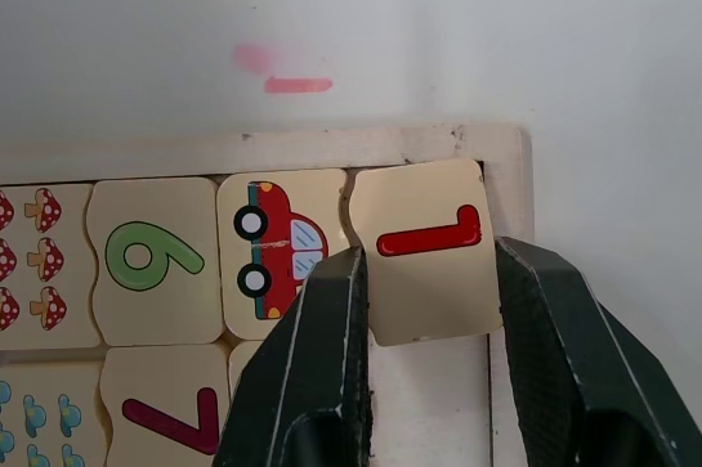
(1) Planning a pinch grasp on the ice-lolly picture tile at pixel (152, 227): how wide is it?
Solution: The width of the ice-lolly picture tile at pixel (152, 227) is 2.6 centimeters.
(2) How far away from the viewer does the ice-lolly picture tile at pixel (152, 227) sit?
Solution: Relative to the camera, the ice-lolly picture tile at pixel (152, 227) sits at a depth of 10.6 centimeters.
